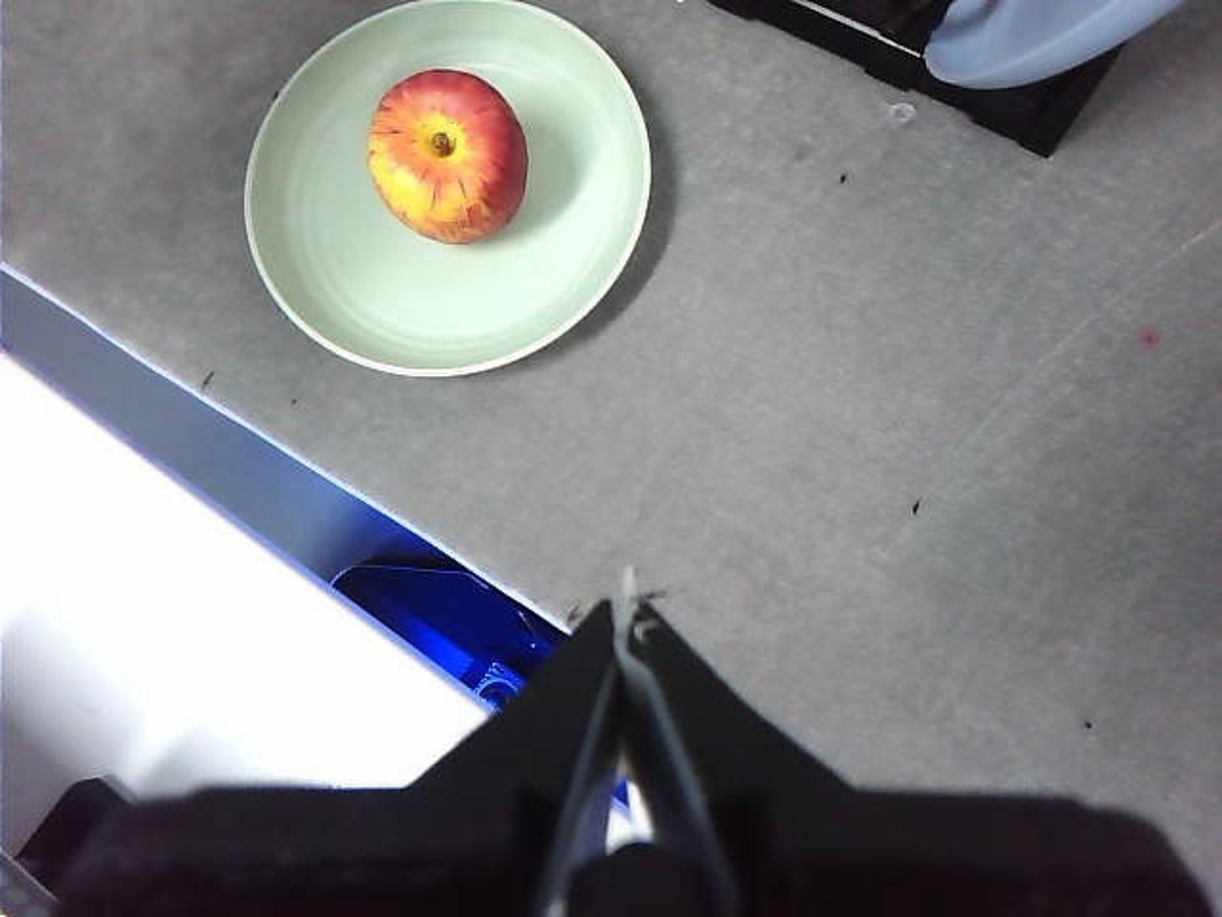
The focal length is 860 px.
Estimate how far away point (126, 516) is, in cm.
41.0
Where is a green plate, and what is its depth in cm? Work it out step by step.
Position in the image: (556, 251)
Edges: (245, 189), (650, 189)
Apparent size = 650 − 245 = 405 px
True size ≈ 19.6 cm
Distance = focal length × true size / apparent size = 860 × 19.6 / 405 = 41.6 cm
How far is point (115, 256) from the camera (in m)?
0.445
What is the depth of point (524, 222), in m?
0.428
